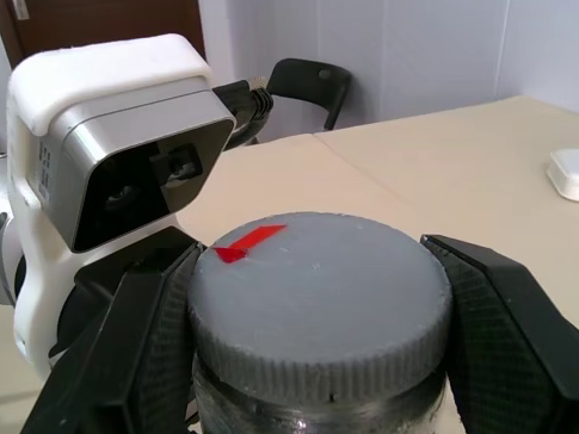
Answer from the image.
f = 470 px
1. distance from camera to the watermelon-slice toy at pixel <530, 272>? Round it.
I can't spot any watermelon-slice toy.
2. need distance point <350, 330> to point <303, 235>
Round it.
3 cm
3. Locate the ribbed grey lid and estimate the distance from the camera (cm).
<318, 289>, 8 cm
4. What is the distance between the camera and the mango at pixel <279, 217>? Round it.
I don't see the mango anywhere in the frame.
